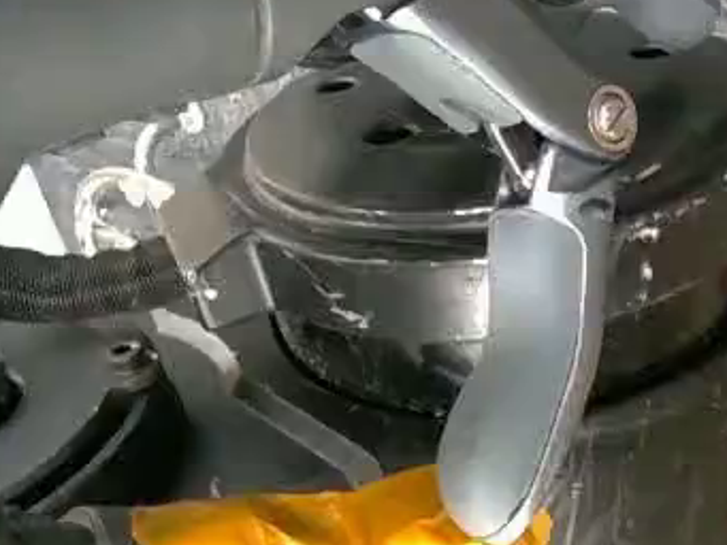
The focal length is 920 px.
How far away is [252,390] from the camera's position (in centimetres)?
18.7

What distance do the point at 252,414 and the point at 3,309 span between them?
0.050 m

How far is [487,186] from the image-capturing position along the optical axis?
0.148 meters

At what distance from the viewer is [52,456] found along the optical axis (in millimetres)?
164

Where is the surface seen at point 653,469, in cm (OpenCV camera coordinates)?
(5.3, 3.7, 16.2)

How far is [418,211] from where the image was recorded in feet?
0.484

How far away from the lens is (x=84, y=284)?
18.9 centimetres

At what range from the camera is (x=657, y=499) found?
6.51 inches

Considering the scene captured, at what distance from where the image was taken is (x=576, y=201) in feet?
0.403

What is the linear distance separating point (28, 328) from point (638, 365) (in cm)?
11.8

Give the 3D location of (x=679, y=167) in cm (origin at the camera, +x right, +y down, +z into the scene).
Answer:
(5.3, -1.8, 14.7)

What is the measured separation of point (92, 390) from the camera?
176mm

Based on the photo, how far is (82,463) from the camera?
0.165 meters

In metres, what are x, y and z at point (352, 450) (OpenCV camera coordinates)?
(-0.001, 0.031, 0.165)

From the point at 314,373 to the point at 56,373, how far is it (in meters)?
0.046

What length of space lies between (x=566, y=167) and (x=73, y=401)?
0.100 metres

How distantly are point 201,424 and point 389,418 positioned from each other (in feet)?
0.126
